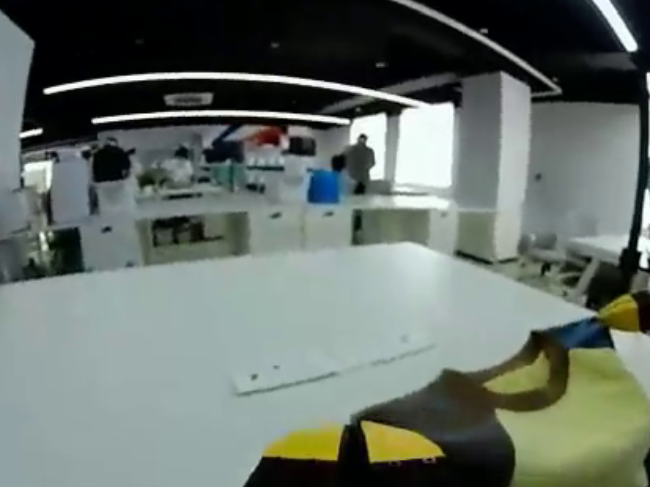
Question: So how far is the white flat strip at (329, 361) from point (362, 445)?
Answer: 0.333 meters.

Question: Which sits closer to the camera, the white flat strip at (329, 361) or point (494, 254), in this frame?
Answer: The white flat strip at (329, 361).

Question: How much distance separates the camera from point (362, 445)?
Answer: 0.093 meters.

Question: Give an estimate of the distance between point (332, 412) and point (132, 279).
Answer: 0.628 meters.

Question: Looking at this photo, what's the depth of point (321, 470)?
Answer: 0.074 meters.

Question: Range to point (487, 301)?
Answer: 0.639 meters.

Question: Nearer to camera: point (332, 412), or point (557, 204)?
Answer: Point (332, 412).

